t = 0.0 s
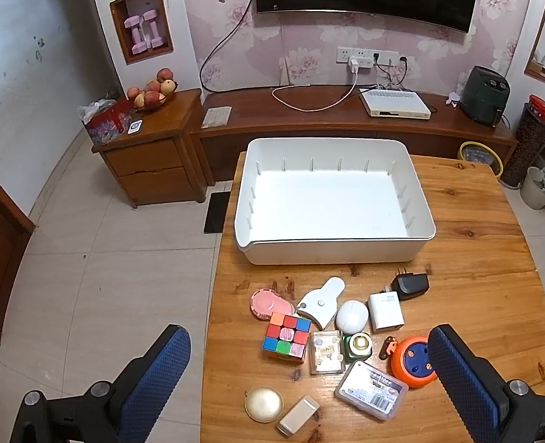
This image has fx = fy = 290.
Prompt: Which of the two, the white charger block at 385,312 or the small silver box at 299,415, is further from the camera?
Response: white charger block

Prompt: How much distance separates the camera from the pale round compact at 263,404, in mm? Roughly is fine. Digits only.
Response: 319

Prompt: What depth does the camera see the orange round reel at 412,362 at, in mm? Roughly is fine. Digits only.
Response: 315

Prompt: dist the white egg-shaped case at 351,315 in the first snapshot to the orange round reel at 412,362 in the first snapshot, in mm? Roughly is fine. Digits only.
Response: 111

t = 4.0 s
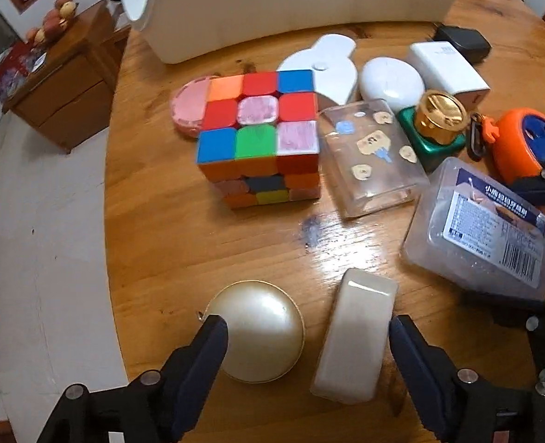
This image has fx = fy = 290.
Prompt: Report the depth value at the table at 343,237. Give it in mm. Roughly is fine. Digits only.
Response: 153

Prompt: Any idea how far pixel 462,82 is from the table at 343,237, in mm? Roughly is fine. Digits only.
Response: 141

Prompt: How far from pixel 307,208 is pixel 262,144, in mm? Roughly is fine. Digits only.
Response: 57

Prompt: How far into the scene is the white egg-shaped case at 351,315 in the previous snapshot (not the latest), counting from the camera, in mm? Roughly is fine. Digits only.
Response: 380

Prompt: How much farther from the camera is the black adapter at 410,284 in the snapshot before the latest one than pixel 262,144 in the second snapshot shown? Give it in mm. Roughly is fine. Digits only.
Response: 281

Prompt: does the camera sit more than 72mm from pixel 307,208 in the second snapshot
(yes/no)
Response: Yes.

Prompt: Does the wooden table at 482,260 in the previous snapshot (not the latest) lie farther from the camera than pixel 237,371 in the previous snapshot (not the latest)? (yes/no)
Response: Yes.

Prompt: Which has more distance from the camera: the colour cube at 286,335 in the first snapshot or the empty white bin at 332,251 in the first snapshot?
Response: empty white bin

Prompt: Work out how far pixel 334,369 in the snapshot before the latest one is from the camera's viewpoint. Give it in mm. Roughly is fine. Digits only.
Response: 336

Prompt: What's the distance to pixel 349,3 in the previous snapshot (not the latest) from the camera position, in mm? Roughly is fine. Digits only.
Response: 981

